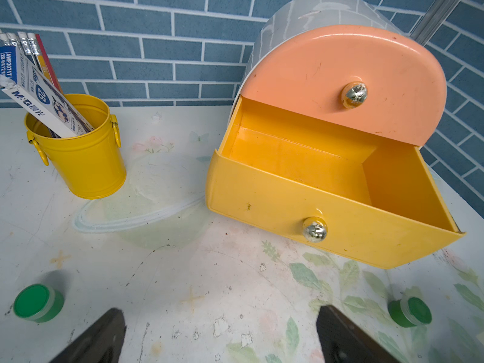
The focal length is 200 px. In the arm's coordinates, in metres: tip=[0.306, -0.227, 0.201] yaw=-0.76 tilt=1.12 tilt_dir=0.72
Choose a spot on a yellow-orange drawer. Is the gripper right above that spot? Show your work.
Yellow-orange drawer: at (295, 167)
Where the gripper would land: (192, 339)
Offset right in the image ≈ 0.127 m
Offset up in the image ≈ 0.191 m
Image right, in the arm's axes = (cos(yaw), sin(yaw)) = (cos(-0.76), sin(-0.76)) = (0.725, -0.689)
Image up, in the arm's axes = (-sin(yaw), cos(yaw)) = (0.689, 0.725)
Move = offset right * image right + offset up * image up = 0.127 * (0.725, -0.689) + 0.191 * (0.689, 0.725) = (0.224, 0.051) m
Target = tip + move = (0.306, -0.227) + (0.224, 0.051) = (0.530, -0.176) m
Distance to move = sqrt(0.224^2 + 0.051^2) = 0.230 m
Lined up (within 0.02 m)? 0.230 >= 0.02, so no
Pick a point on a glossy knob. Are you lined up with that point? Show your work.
Glossy knob: at (313, 224)
Where the gripper would land: (192, 339)
Offset right in the image ≈ 0.095 m
Offset up in the image ≈ 0.075 m
Image right, in the arm's axes = (cos(yaw), sin(yaw)) = (cos(-0.76), sin(-0.76)) = (0.725, -0.689)
Image up, in the arm's axes = (-sin(yaw), cos(yaw)) = (0.689, 0.725)
Move = offset right * image right + offset up * image up = 0.095 * (0.725, -0.689) + 0.075 * (0.689, 0.725) = (0.121, -0.011) m
Target = tip + move = (0.306, -0.227) + (0.121, -0.011) = (0.427, -0.238) m
Distance to move = sqrt(0.121^2 + (-0.011)^2) = 0.121 m
Lined up (within 0.02 m)? 0.121 >= 0.02, so no
